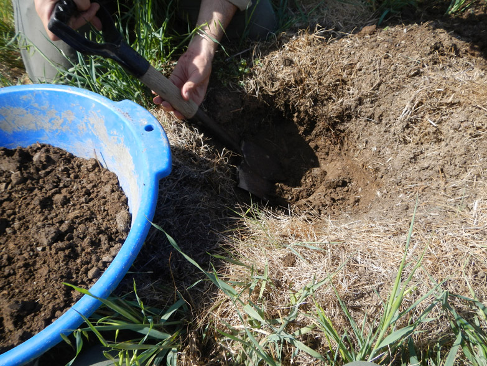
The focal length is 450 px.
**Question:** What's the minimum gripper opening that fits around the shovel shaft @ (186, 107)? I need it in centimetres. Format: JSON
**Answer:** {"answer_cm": 3}

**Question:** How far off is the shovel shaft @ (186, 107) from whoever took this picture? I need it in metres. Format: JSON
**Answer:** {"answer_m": 0.98}

